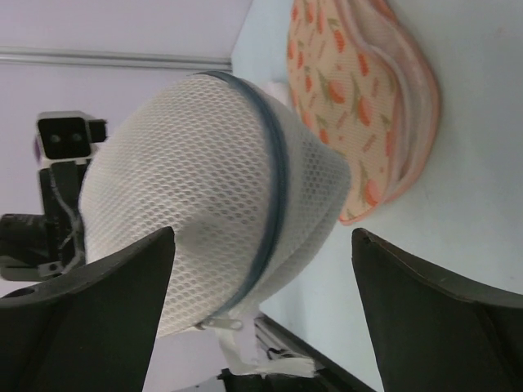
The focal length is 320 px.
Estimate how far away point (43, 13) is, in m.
0.642
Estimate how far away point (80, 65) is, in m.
0.802
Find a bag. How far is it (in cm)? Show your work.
Location: (197, 180)
Edge pixels: (188, 329), (236, 78)
Size in pixels = √((236 − 188)² + (329 − 78)²) = 256 px
Actual size ≈ 13.0 cm
Depth = focal length × actual size / size in pixels = 320 × 13.0 / 256 = 16.2 cm
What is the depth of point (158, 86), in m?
0.861
